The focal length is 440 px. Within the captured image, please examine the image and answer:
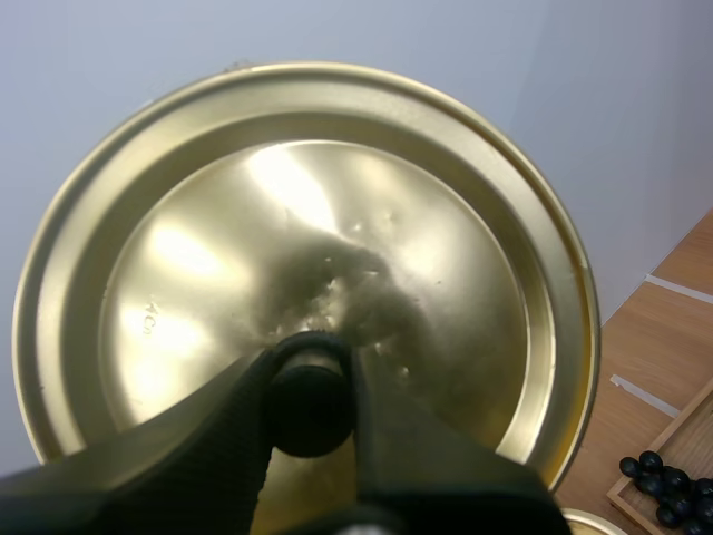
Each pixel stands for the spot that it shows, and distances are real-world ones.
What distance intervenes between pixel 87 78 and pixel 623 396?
0.639 m

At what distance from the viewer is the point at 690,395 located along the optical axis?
510mm

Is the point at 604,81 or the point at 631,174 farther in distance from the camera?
the point at 631,174

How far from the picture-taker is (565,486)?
0.517m

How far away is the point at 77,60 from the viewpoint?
0.236 m

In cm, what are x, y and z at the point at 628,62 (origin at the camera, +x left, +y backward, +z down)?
(-29.2, -47.4, -22.5)

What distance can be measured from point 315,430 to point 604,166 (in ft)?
1.759

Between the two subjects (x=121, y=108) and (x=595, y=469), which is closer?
(x=121, y=108)

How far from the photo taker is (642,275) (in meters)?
0.642

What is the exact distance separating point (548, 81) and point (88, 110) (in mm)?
395

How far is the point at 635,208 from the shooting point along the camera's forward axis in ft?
1.906

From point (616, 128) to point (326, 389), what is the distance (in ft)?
1.768

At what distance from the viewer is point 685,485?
0.424 m

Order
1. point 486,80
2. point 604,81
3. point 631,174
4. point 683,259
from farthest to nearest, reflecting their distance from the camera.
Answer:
1. point 683,259
2. point 631,174
3. point 604,81
4. point 486,80

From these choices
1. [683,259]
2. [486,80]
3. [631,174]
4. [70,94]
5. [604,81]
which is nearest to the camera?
[70,94]

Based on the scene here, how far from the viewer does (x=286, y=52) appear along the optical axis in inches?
11.39

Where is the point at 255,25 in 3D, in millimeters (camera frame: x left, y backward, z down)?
(69, -274, -154)

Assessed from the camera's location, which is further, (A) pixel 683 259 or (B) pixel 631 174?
(A) pixel 683 259

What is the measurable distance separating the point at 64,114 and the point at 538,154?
413mm

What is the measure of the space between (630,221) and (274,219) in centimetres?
58.7

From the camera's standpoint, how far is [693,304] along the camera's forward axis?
0.580 m

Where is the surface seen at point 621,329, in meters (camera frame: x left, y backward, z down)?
(-0.366, -0.614, 0.090)

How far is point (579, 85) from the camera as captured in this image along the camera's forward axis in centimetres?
44.9
